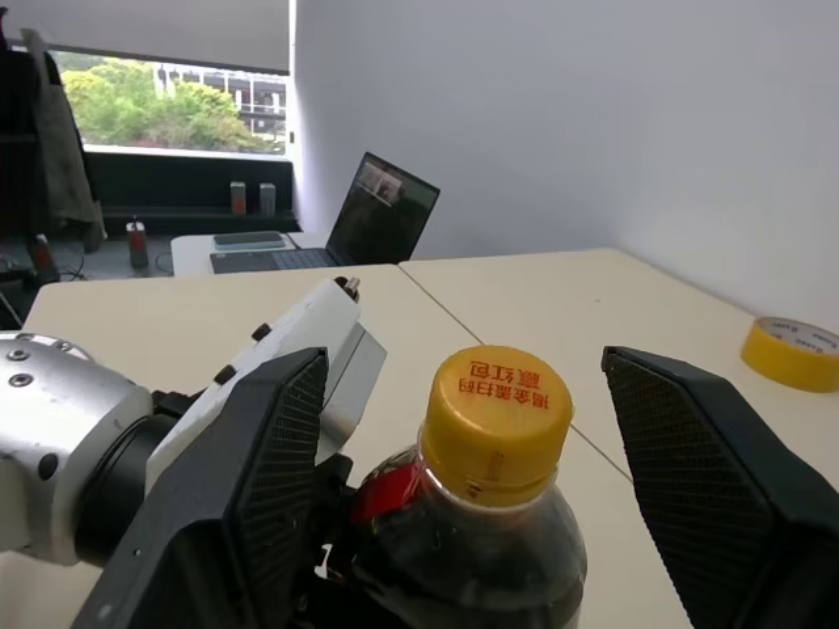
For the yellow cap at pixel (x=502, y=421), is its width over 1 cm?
Yes.
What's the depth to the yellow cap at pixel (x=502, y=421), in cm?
9 cm.
